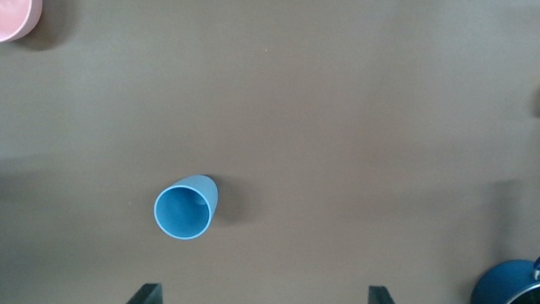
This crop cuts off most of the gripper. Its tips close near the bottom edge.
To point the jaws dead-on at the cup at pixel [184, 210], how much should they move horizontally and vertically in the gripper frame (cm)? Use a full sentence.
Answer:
The alignment correction needed for the cup at pixel [184, 210] in gripper coordinates is 15.1 cm left and 5.0 cm down.
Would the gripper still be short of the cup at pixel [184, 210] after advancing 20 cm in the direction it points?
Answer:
yes
